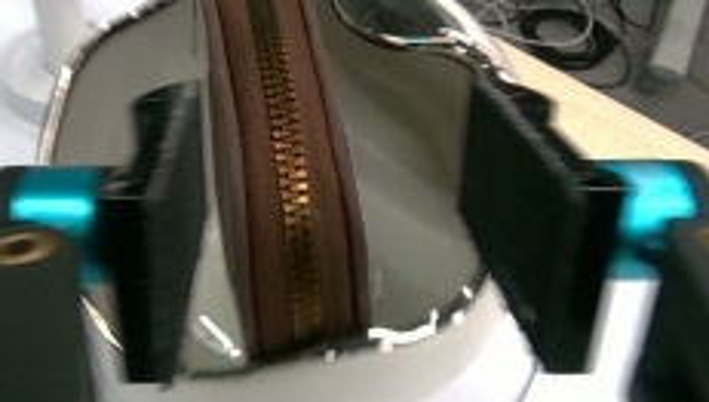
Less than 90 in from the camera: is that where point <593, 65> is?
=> yes
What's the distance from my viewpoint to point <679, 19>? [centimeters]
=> 145.0 cm
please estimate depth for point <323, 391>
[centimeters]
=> 13.7 cm
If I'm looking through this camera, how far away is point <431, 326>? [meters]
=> 0.132 m
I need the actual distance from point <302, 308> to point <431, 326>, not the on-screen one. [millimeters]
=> 26 mm
